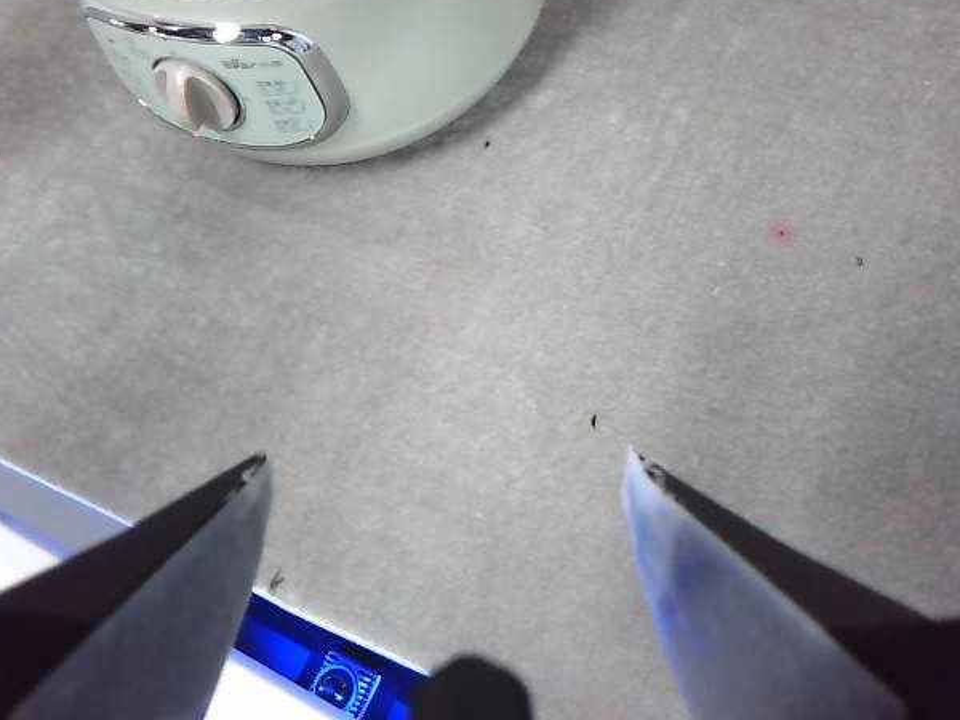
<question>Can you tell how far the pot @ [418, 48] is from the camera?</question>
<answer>Around 0.325 m</answer>
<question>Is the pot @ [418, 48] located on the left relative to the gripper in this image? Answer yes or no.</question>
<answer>Yes</answer>
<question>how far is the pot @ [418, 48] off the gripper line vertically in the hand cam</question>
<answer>0.074 m up</answer>
